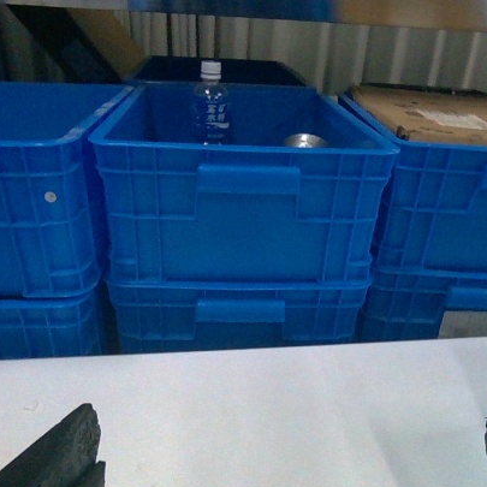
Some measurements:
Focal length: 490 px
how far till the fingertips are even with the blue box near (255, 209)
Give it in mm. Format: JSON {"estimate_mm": 419}
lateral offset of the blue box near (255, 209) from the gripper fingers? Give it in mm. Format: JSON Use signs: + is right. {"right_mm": -8}
